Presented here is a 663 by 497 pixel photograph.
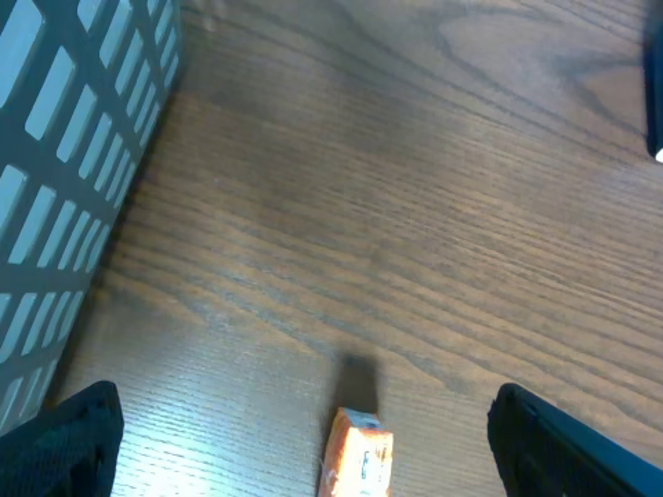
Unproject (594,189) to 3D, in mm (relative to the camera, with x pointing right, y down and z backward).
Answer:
(190, -43, -336)

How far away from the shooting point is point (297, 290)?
0.290 m

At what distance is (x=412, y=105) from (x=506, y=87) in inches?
2.91

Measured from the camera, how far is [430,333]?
11.88 inches

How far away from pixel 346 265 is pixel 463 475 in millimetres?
155

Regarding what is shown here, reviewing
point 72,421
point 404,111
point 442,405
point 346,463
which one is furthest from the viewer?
point 404,111

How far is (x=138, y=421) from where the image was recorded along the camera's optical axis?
26.4 cm

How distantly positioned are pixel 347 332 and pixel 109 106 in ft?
0.619

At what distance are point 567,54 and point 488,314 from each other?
207mm

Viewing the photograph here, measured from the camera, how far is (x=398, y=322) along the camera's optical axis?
0.299m

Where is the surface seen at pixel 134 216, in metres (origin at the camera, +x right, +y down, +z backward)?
(-0.126, -0.021, -0.279)

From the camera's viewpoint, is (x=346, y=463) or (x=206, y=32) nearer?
(x=346, y=463)

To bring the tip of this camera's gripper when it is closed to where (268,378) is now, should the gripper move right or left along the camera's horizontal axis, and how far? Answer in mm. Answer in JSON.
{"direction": "left", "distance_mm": 33}

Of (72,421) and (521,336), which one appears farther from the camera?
(521,336)

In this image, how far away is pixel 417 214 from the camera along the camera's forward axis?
311 mm

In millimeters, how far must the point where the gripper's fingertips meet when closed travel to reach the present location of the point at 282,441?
203

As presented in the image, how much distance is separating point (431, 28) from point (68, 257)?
288mm

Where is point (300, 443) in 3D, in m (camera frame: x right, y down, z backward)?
(-0.020, 0.122, -0.279)

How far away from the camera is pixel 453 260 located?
311mm

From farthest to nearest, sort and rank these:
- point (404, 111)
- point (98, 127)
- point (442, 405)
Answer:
point (404, 111) > point (442, 405) > point (98, 127)

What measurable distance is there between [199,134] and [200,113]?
0.014 m

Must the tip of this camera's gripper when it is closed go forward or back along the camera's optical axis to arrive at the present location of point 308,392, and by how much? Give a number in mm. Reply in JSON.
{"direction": "forward", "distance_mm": 188}

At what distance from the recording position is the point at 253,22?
0.309 metres

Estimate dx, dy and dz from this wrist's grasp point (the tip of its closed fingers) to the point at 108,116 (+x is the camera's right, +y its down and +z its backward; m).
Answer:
(-0.102, -0.098, -0.117)

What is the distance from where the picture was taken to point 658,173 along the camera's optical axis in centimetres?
34.7

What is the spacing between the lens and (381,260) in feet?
0.992

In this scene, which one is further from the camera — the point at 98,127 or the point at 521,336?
the point at 521,336
